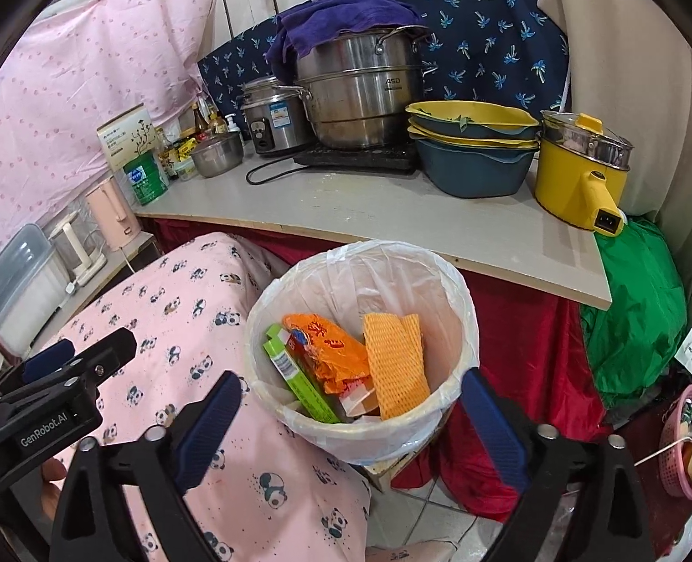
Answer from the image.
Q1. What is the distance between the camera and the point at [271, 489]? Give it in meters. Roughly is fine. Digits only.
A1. 0.18

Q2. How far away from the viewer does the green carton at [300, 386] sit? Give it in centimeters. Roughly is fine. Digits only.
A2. 33

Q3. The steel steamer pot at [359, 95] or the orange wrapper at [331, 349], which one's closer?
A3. orange wrapper

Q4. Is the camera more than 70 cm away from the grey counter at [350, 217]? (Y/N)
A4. N.

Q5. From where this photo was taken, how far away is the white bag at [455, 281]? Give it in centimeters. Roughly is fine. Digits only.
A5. 30

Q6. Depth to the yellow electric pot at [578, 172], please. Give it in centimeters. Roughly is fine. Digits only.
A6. 28

